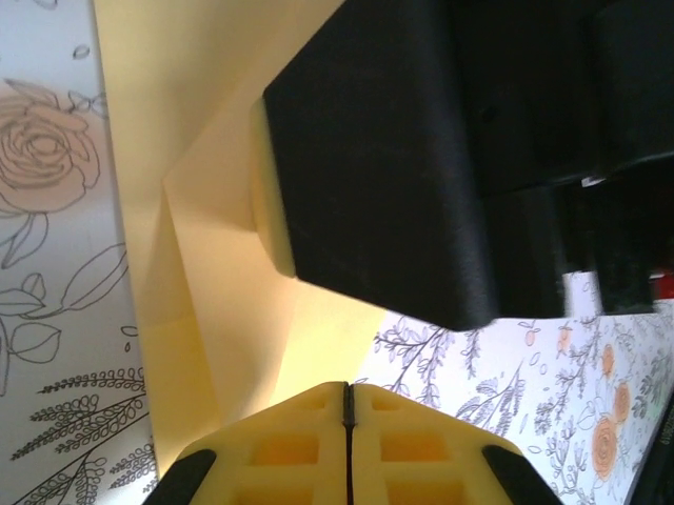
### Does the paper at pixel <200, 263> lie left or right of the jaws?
Easy: left.

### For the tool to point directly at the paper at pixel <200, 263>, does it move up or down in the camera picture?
Up, as the camera sees it.

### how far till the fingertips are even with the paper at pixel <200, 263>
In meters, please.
Still 0.032 meters.

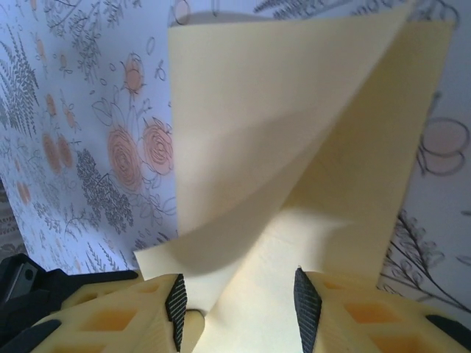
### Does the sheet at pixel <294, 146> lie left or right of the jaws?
Easy: right.

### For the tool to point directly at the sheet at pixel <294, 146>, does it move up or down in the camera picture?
Up, as the camera sees it.

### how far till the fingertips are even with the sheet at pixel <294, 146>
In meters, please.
Still 0.019 meters.

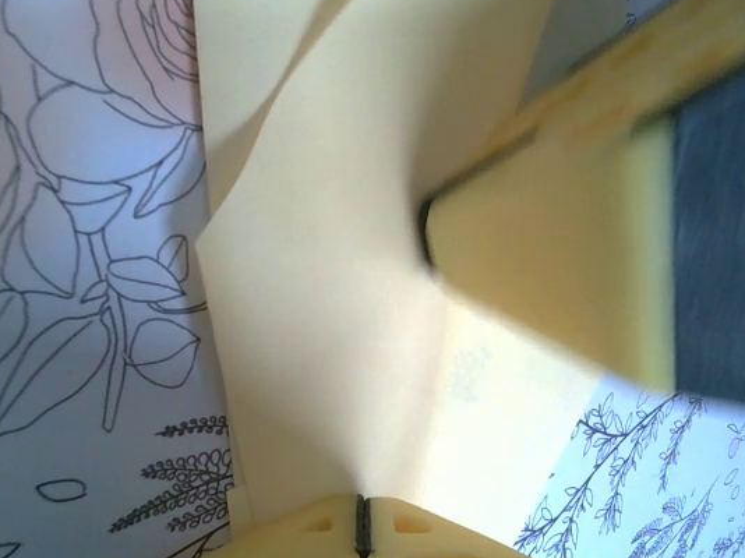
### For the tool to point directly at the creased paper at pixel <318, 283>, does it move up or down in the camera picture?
Up, as the camera sees it.

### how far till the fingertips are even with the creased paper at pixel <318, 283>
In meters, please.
Still 0.007 meters.

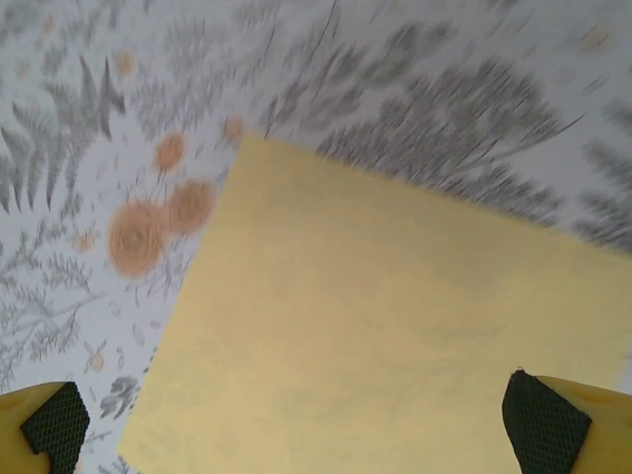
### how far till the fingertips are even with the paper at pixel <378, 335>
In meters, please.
Still 0.091 meters.

